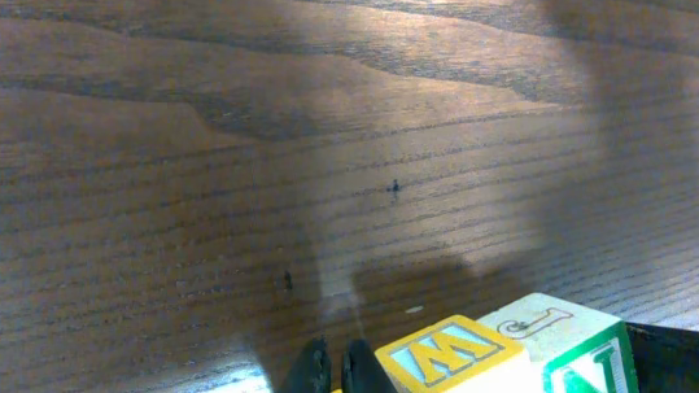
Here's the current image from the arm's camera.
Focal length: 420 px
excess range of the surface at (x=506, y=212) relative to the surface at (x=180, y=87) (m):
0.033
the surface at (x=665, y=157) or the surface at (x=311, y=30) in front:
surface at (x=311, y=30)
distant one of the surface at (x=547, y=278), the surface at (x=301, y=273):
surface at (x=547, y=278)
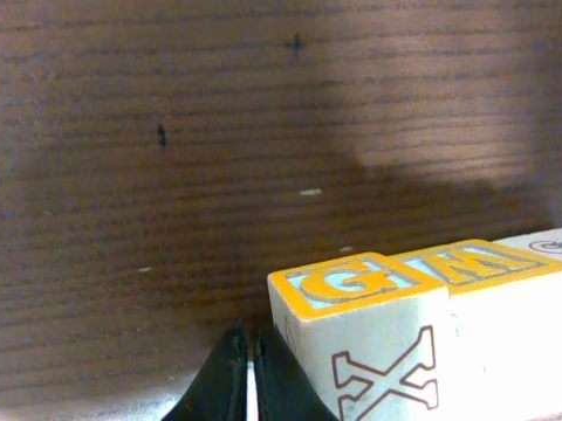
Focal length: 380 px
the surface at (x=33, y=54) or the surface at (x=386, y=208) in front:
surface at (x=33, y=54)
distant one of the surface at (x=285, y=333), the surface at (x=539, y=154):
surface at (x=539, y=154)
